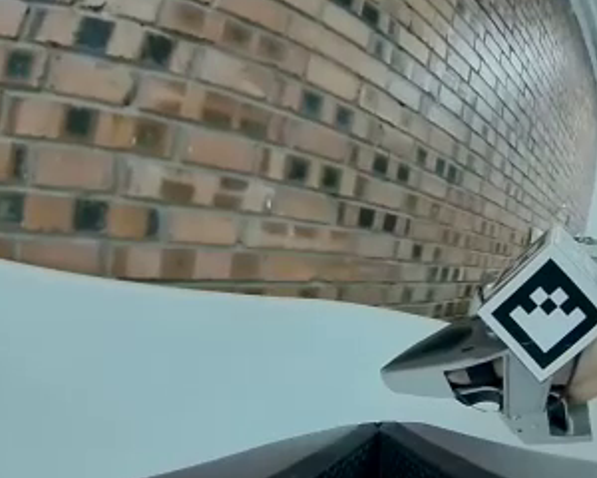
[request] How far from the camera would you say the brick wall at (158,52) is? Report lengths in cm.
[reply] 38.0
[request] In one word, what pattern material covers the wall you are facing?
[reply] Brick
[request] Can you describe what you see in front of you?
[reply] A patterned brick wall in tan, orange and dark tones fills the upper part of the view, above a smooth, pale surface. On the right is a grey device with a black-and-white square marker attached to it. Dark, angled shapes are visible at the bottom edge.
[request] If you measured from the camera, would the surface at (184,130) or the surface at (385,104) be closer?
[reply] surface at (184,130)
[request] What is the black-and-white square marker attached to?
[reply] It is on the grey device at the right side of the view.
[request] the depth at the surface at (516,182)? Report lengths in cm.
[reply] 98.4
